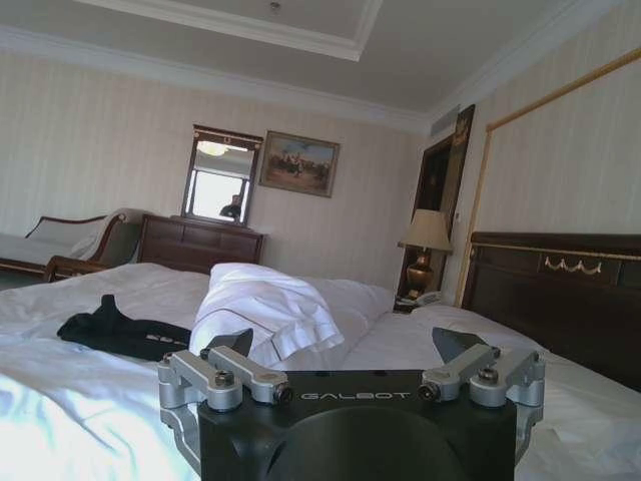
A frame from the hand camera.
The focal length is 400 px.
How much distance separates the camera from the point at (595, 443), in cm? Roughly 92 cm
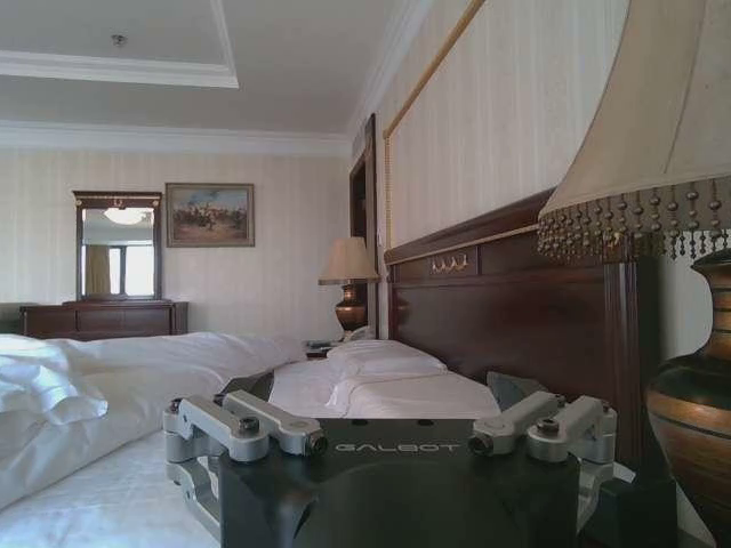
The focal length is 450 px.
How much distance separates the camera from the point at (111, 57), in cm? Roughly 305 cm
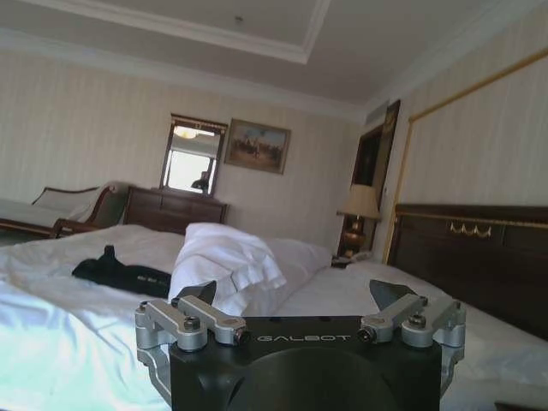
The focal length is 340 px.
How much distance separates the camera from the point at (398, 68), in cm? Roughly 326 cm
